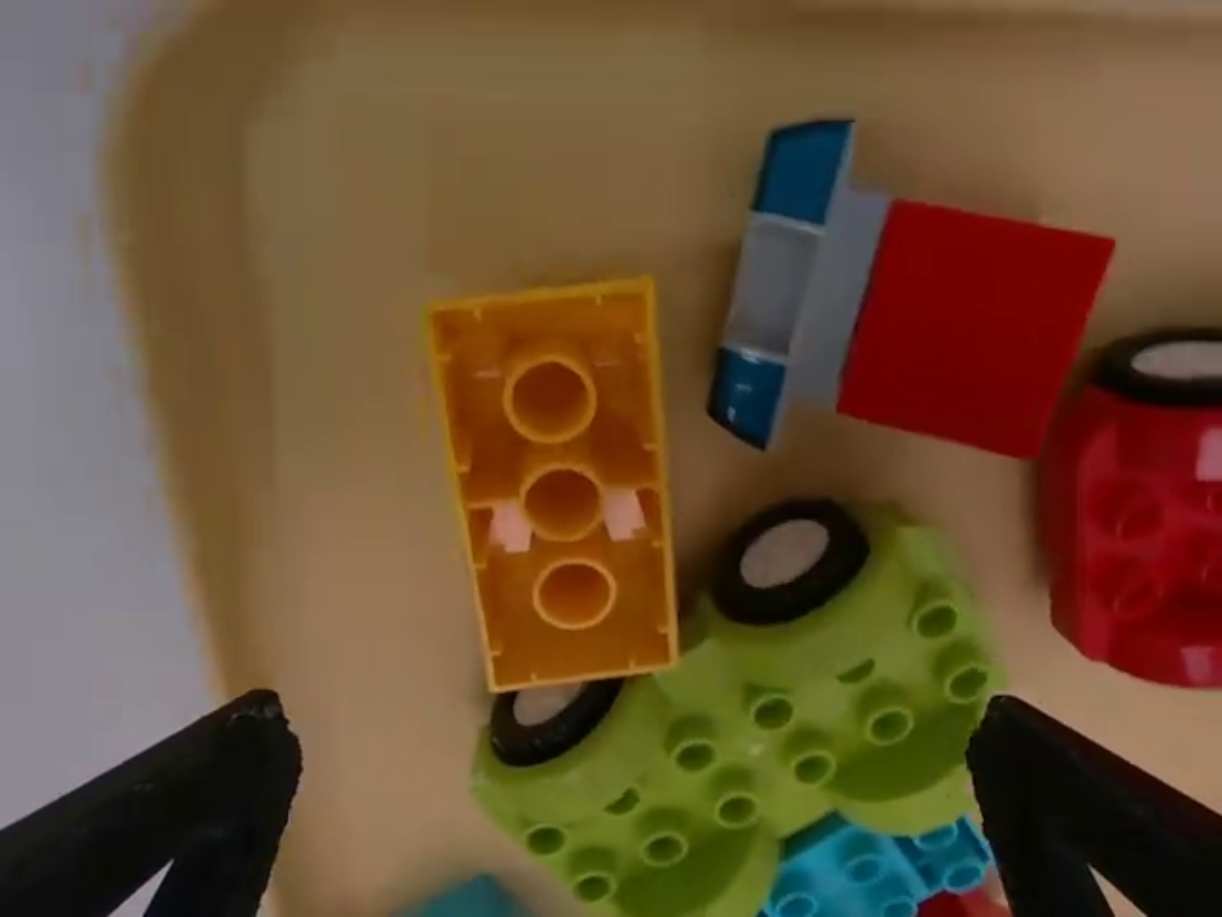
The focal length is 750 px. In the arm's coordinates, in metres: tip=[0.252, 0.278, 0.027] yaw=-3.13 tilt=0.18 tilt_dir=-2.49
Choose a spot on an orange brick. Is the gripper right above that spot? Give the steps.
Orange brick: at (558, 449)
Going straight down, the gripper lands at: (603, 610)
Offset right in the image ≈ -0.006 m
Offset up in the image ≈ 0.028 m
Image right, in the arm's axes = (cos(yaw), sin(yaw)) = (cos(-3.13), sin(-3.13)) = (-1.000, -0.012)
Image up, in the arm's axes = (-sin(yaw), cos(yaw)) = (0.012, -1.000)
Move = offset right × image right + offset up × image up = -0.006 × (-1.000, -0.012) + 0.028 × (0.012, -1.000) = (0.006, -0.028) m
Target = tip + move = (0.252, 0.278) + (0.006, -0.028) = (0.258, 0.250) m
Distance to move = √(0.006² + (-0.028)²) = 0.029 m
Lined up (within 0.02 m)? 0.029 ≥ 0.02, so no
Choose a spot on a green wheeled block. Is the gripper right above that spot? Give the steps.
Green wheeled block: at (745, 755)
Going straight down, the gripper lands at: (603, 610)
Offset right in the image ≈ 0.027 m
Offset up in the image ≈ -0.034 m
Image right, in the arm's axes = (cos(yaw), sin(yaw)) = (cos(-3.13), sin(-3.13)) = (-1.000, -0.012)
Image up, in the arm's axes = (-sin(yaw), cos(yaw)) = (0.012, -1.000)
Move = offset right × image right + offset up × image up = 0.027 × (-1.000, -0.012) + (-0.034) × (0.012, -1.000) = (-0.027, 0.034) m
Target = tip + move = (0.252, 0.278) + (-0.027, 0.034) = (0.225, 0.312) m
Distance to move = √((-0.027)² + 0.034²) = 0.043 m
Lined up (within 0.02 m)? 0.043 ≥ 0.02, so no
